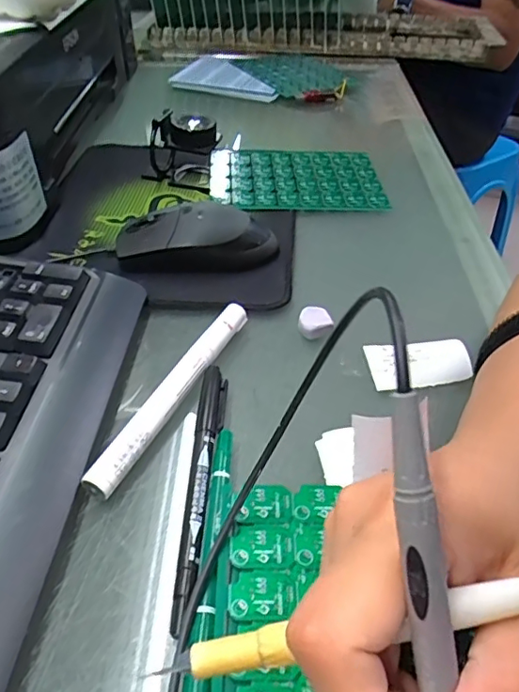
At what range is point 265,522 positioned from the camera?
230 mm

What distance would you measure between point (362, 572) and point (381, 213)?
372 mm

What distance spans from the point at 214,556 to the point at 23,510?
85 millimetres

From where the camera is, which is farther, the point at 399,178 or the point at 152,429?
the point at 399,178

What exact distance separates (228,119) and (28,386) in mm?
538

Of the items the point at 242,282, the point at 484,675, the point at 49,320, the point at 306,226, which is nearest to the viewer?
the point at 484,675

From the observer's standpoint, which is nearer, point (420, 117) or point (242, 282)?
point (242, 282)

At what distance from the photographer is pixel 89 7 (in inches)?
20.85

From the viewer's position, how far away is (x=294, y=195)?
1.539 feet

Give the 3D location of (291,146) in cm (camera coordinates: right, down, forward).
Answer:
(4.2, -25.8, 69.9)

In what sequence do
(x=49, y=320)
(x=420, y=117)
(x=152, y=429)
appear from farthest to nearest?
(x=420, y=117)
(x=49, y=320)
(x=152, y=429)

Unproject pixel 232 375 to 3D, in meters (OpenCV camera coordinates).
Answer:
(-0.015, 0.017, 0.311)

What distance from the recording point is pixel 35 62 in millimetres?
407

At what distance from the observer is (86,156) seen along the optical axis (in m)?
0.53

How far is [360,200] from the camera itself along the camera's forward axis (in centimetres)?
46.9

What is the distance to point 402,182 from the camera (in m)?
0.48

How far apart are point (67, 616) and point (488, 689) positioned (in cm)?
16.2

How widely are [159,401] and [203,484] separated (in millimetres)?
55

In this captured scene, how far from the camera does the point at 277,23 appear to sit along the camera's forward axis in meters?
0.78

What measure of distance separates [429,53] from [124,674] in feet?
2.72

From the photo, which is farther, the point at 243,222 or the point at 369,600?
the point at 243,222

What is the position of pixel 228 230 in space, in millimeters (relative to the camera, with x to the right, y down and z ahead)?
(-21, -80, 377)

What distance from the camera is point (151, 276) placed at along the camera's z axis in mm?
377
